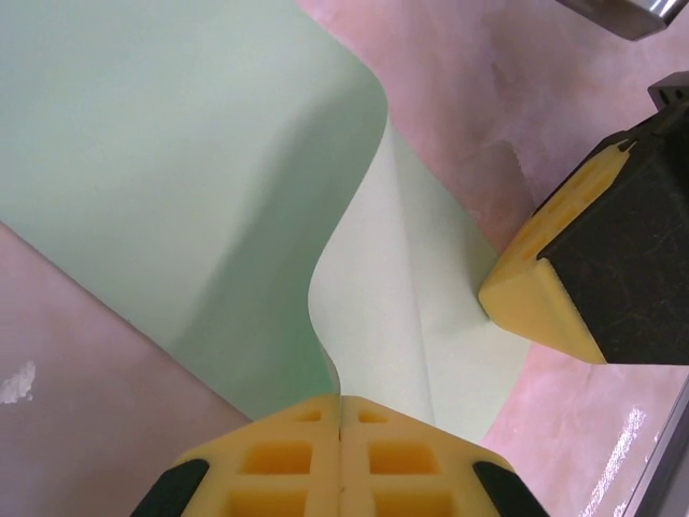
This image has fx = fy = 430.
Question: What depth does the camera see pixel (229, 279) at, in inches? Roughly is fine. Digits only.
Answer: 4

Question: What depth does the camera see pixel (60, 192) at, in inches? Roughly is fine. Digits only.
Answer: 4

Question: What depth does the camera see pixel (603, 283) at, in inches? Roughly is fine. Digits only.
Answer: 4

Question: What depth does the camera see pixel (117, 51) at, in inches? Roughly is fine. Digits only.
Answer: 4

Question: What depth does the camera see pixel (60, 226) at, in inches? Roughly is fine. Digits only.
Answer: 4

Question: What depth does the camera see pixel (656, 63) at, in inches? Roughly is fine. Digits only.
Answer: 8

